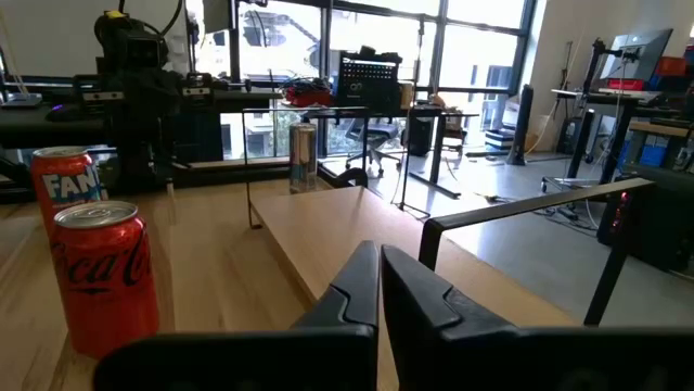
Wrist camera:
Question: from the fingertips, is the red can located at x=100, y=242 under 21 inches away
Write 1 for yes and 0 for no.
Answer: 1

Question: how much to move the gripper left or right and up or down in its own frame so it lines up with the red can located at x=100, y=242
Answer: 8.0 inches left, 2.7 inches down

